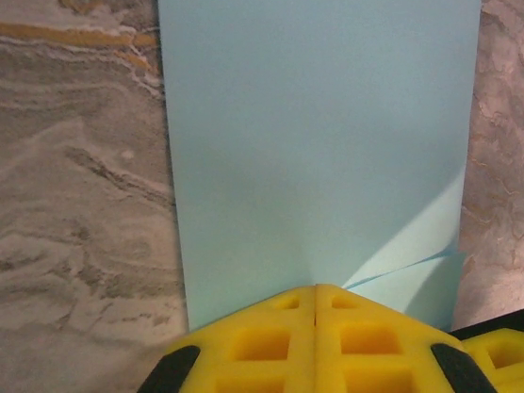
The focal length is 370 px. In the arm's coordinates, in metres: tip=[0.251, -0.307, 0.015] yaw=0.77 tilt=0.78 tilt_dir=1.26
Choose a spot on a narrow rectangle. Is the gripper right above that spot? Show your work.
Narrow rectangle: pixel (311, 110)
Spot straight below the gripper: (306, 303)
Gap right in the image ≈ 0.000 m
Gap up in the image ≈ 0.049 m
Image right, in the arm's axes = (cos(yaw), sin(yaw)) = (cos(0.77), sin(0.77)) = (0.718, 0.696)
Image up, in the arm's axes = (-sin(yaw), cos(yaw)) = (-0.696, 0.718)
Move = gap right × image right + gap up × image up = 0.000 × (0.718, 0.696) + 0.049 × (-0.696, 0.718) = (-0.034, 0.035) m
New position = tip + move = (0.251, -0.307) + (-0.034, 0.035) = (0.217, -0.272) m
Length of the move = √((-0.034)² + 0.035²) = 0.049 m
Lined up (within 0.02 m)? 0.049 ≥ 0.02, so no
